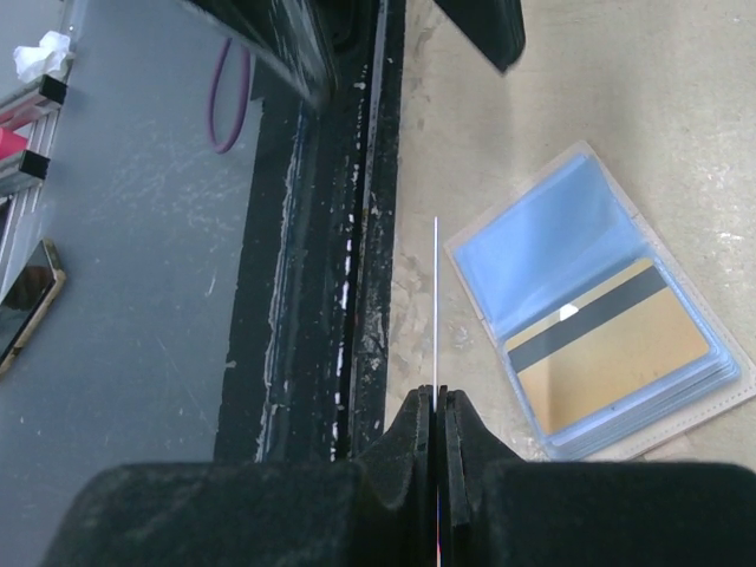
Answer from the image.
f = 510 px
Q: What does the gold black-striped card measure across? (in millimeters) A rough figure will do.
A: 53 millimetres.
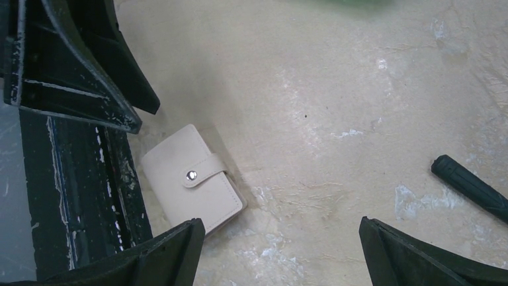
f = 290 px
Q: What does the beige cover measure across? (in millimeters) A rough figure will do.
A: 75 millimetres.
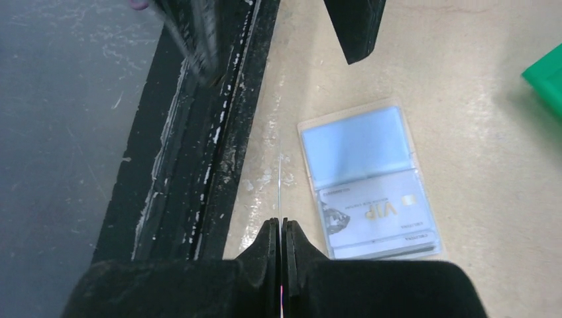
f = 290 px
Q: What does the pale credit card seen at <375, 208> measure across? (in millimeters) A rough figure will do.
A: 54 millimetres.
